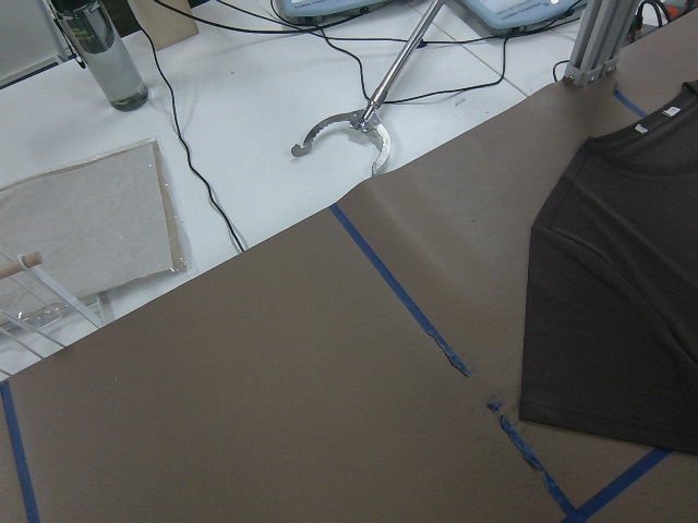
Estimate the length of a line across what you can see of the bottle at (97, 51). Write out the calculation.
Actual size ≈ 6.5 cm
Endpoints: (84, 60), (119, 38)
Size in pixels = √((119 − 84)² + (60 − 38)²) = 41 px
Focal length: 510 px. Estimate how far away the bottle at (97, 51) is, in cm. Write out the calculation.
Depth = focal length × actual size / size in pixels = 510 × 6.5 / 41 = 80.9 cm
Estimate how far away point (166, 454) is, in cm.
47.4
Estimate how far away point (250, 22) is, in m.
1.004
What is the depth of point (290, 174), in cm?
78.3
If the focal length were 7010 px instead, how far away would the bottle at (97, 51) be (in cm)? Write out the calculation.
Depth = focal length × actual size / size in pixels = 7010 × 6.5 / 41 = 1111.3 cm
